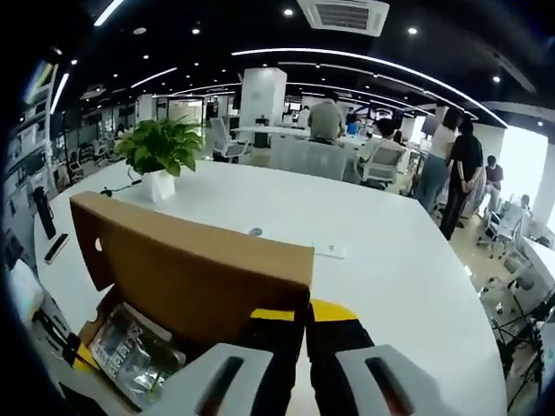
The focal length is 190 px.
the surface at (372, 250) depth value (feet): 1.6
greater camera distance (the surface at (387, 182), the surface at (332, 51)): surface at (332, 51)
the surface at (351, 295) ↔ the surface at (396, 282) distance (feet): 0.4
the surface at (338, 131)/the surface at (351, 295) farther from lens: surface at (338, 131)
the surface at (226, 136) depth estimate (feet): 8.5
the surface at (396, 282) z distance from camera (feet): 1.2
